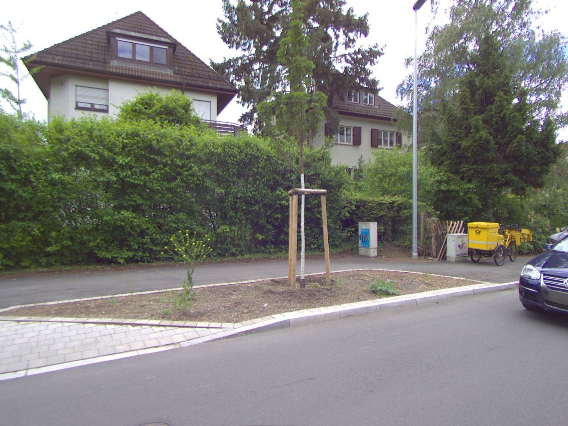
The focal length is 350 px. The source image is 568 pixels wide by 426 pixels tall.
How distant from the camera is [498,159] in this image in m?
13.2

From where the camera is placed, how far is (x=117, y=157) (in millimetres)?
8470

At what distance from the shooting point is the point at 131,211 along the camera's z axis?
343 inches

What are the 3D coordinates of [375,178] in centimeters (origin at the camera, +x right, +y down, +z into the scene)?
(360, -133, 1399)

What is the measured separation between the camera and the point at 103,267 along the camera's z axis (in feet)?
27.2

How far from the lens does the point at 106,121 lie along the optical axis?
29.5ft

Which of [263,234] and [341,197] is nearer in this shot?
[263,234]

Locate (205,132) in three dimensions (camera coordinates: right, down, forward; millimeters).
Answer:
(-2468, -2433, 10878)

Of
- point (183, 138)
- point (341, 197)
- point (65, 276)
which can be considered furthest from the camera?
point (341, 197)

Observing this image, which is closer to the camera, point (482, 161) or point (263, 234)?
point (263, 234)

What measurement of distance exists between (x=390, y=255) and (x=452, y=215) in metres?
4.66

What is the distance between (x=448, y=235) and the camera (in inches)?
451

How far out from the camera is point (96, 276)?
7.26m

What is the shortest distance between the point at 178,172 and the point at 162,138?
935mm

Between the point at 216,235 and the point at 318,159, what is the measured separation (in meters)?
4.92

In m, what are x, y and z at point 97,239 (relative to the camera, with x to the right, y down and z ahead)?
(-4.74, 0.64, 8.65)

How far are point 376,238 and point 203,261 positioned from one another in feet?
22.2

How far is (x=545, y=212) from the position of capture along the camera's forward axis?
18.7m

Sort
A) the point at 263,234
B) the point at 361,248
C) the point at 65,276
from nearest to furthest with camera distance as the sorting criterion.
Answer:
the point at 65,276 → the point at 263,234 → the point at 361,248

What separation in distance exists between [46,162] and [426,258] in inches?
427

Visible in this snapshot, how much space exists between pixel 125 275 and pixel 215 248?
3.34m

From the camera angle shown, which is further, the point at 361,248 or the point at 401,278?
the point at 361,248

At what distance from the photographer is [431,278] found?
8006 mm
